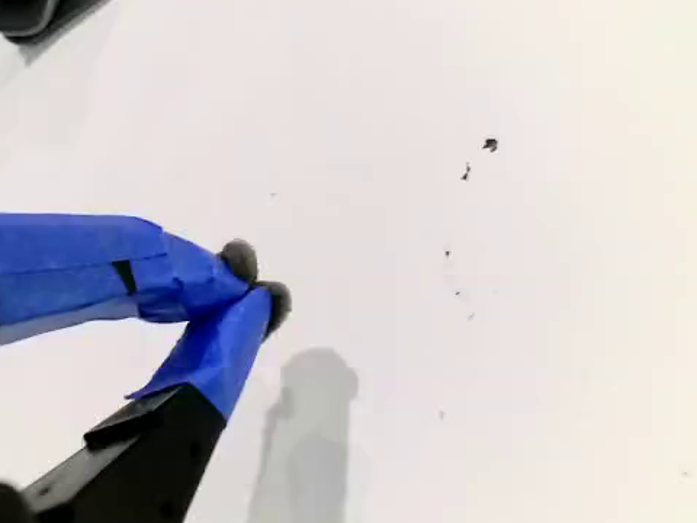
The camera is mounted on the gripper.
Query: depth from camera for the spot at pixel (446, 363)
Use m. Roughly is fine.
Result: 0.15 metres
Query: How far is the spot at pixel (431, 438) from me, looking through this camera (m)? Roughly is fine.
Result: 0.14 metres
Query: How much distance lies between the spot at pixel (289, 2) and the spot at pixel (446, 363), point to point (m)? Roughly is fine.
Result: 0.14 metres
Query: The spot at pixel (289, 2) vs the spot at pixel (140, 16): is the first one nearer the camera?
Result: Yep
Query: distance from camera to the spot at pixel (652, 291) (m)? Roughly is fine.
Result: 0.13 metres
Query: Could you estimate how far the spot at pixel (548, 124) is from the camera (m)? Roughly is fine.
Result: 0.15 metres
